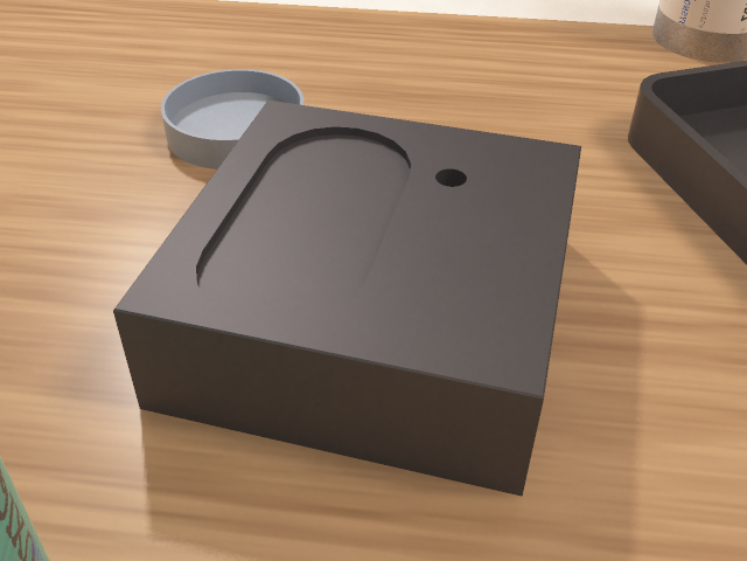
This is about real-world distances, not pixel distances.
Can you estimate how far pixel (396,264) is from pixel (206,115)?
around 6.5 in
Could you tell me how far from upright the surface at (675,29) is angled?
around 0 deg
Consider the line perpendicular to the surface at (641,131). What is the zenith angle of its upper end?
around 90 deg
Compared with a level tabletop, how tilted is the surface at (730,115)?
around 0 deg
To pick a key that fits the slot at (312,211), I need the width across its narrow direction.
around 1.9 in
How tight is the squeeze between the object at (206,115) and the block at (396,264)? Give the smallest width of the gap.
around 0.7 in
